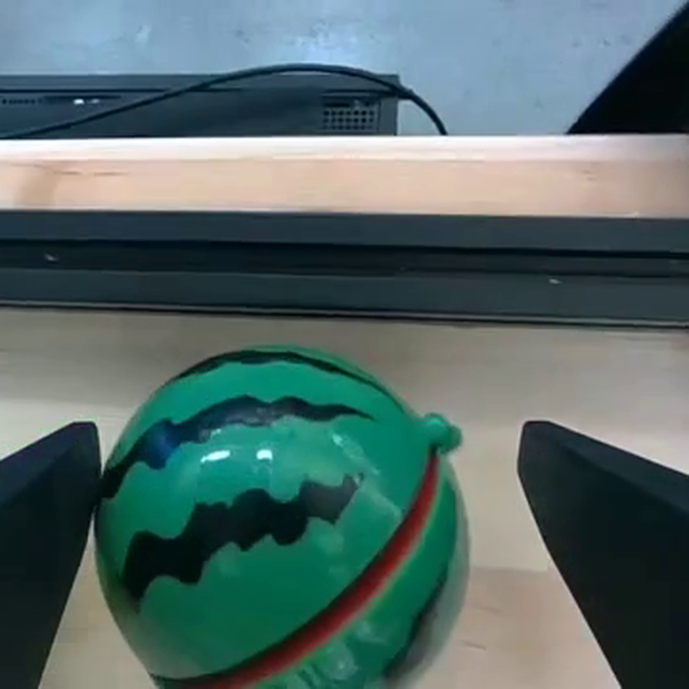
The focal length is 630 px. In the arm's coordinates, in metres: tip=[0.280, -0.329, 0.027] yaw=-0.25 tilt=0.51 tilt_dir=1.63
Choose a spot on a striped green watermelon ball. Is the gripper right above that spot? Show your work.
Striped green watermelon ball: at (282, 517)
Going straight down, the gripper lands at: (328, 448)
Error right in the picture: about -0.005 m
Error up in the picture: about -0.009 m
Picture right, in the arm's axes = (cos(yaw), sin(yaw)) = (cos(-0.25), sin(-0.25)) = (0.969, -0.247)
Picture up, in the arm's axes = (-sin(yaw), cos(yaw)) = (0.247, 0.969)
Move = error right * picture right + error up * picture up = -0.005 * (0.969, -0.247) + (-0.009) * (0.247, 0.969) = (-0.007, -0.007) m
Target = tip + move = (0.280, -0.329) + (-0.007, -0.007) = (0.273, -0.336) m
Length of the move = sqrt((-0.007)^2 + (-0.007)^2) = 0.010 m
Lined up (within 0.02 m)? 0.010 < 0.02, so yes
